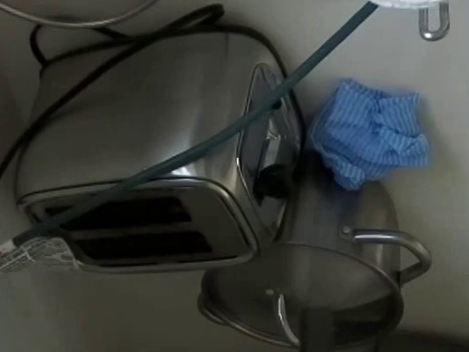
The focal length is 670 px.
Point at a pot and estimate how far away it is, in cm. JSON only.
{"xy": [327, 268], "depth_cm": 70.3}
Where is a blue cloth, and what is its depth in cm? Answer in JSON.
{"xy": [367, 138], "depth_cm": 65.7}
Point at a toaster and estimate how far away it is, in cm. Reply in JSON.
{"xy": [194, 220], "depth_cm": 58.6}
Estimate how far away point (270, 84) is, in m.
0.608
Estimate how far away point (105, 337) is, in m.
1.136
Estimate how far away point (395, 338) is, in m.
1.056
